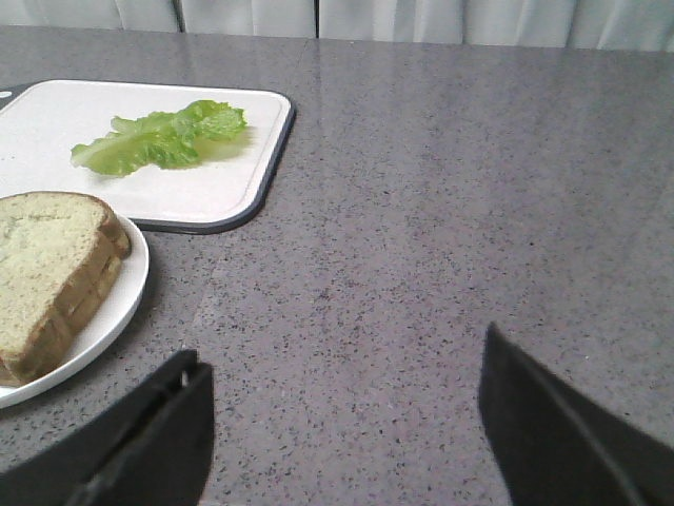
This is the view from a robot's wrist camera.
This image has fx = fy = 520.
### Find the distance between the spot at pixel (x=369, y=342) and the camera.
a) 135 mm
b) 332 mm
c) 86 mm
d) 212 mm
b) 332 mm

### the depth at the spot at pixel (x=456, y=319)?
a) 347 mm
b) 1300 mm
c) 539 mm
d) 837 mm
a) 347 mm

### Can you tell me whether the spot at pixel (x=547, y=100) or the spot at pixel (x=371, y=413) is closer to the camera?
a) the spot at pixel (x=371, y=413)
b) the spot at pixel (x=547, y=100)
a) the spot at pixel (x=371, y=413)

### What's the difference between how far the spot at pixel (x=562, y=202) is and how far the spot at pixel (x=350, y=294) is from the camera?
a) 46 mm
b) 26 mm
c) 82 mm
c) 82 mm

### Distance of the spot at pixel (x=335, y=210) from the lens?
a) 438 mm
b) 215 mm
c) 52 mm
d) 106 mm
a) 438 mm

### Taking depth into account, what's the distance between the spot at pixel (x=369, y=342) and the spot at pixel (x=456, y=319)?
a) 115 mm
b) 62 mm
b) 62 mm

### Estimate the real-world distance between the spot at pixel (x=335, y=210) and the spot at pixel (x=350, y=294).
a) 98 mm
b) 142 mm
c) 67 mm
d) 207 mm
a) 98 mm

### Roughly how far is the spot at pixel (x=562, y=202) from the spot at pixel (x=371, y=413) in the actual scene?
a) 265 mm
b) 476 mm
a) 265 mm

